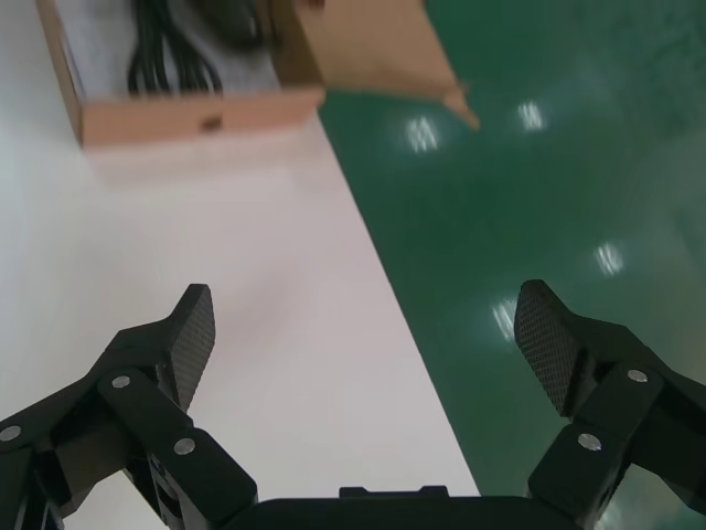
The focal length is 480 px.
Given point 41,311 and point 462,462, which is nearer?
point 41,311

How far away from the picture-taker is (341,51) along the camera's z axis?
0.423m

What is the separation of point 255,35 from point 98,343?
0.290 metres

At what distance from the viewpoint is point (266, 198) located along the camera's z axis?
0.389 meters

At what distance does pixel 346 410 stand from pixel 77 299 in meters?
0.203

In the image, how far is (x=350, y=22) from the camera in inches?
17.43

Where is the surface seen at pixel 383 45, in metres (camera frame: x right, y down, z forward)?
(0.028, -0.209, 0.460)

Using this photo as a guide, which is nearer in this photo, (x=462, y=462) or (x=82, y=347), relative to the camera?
(x=82, y=347)

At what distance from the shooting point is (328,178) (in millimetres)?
428

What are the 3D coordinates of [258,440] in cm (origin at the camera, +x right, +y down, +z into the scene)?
(-6.4, 11.9, 32.4)

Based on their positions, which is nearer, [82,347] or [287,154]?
[82,347]

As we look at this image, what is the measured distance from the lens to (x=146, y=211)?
1.095 feet

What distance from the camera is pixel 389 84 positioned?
17.66 inches

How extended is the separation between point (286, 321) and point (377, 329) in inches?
3.30

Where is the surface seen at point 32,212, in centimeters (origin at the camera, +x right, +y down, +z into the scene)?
(-20.1, -3.3, 29.4)

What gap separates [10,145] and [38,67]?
0.213 ft

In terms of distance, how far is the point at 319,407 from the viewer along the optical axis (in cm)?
35.5

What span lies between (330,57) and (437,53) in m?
0.154

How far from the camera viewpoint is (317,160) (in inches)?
16.85

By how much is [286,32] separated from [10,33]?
0.674ft

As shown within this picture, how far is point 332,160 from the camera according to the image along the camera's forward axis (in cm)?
43.7
